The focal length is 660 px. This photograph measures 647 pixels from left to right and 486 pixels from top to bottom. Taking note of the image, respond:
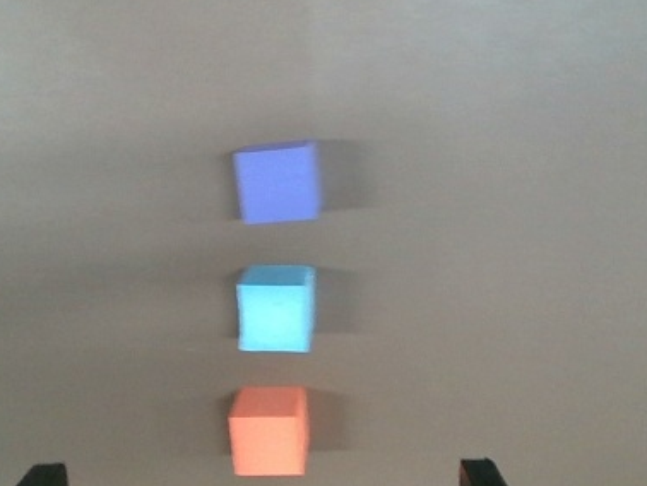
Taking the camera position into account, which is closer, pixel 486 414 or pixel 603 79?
pixel 603 79

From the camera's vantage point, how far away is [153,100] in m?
0.596

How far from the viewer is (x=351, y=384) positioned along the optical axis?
0.657 metres

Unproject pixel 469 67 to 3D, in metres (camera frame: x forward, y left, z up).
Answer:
(0.565, -0.125, 0.150)

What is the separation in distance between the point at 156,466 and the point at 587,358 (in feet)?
1.480

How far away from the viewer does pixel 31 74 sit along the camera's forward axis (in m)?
0.600

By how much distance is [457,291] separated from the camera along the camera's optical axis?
2.035 feet

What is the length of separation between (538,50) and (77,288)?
19.02 inches

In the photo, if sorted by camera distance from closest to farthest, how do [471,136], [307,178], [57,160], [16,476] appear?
[307,178] → [471,136] → [57,160] → [16,476]

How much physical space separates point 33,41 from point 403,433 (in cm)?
51.3

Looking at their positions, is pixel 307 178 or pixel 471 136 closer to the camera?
pixel 307 178

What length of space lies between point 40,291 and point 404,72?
1.362 feet

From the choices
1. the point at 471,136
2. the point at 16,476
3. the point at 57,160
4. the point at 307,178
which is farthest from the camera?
the point at 16,476

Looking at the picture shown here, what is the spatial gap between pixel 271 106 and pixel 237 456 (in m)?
0.324

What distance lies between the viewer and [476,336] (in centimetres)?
63.1

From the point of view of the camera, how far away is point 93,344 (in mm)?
670

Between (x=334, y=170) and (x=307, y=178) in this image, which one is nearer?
(x=307, y=178)

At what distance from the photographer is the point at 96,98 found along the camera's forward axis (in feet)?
1.969

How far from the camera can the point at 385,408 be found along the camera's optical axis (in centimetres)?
66.0

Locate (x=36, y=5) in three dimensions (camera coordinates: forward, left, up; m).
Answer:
(0.582, 0.257, 0.213)

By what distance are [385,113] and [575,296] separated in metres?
0.242

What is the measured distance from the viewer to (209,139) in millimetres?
601

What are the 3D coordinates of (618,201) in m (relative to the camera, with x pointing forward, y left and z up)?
(0.585, -0.259, 0.037)
